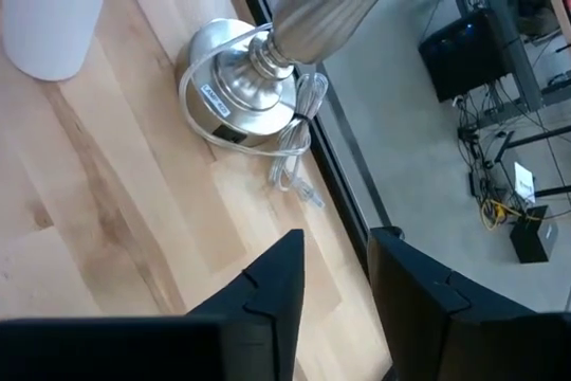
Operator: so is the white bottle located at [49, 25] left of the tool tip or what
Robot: yes
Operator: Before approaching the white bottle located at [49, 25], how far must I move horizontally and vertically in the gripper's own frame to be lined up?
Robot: Move 6.8 inches to the left and 3.0 inches up.
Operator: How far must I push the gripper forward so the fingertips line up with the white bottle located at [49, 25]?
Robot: About 5.3 inches along the axis.
